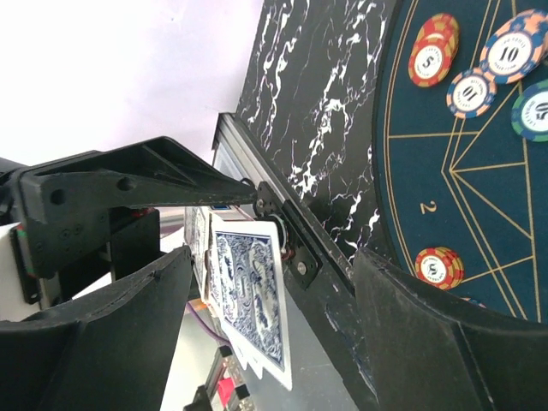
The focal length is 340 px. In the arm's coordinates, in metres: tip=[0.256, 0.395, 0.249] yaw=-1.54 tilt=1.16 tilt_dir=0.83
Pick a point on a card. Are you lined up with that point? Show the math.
Card: at (253, 310)
Where the gripper would land if it went straight down: (271, 253)
Gap right in the picture ≈ -0.005 m
Gap up in the picture ≈ -0.028 m
Picture right, in the arm's axes = (cos(yaw), sin(yaw)) = (cos(-1.54), sin(-1.54)) = (0.031, -1.000)
Picture up, in the arm's axes = (-sin(yaw), cos(yaw)) = (1.000, 0.031)
Move = gap right × picture right + gap up × picture up = -0.005 × (0.031, -1.000) + (-0.028) × (1.000, 0.031) = (-0.028, 0.004) m
Target = tip + move = (0.256, 0.395) + (-0.028, 0.004) = (0.228, 0.399) m
Distance to move = √((-0.028)² + 0.004²) = 0.028 m
Lined up (within 0.02 m)? 0.028 ≥ 0.02, so no
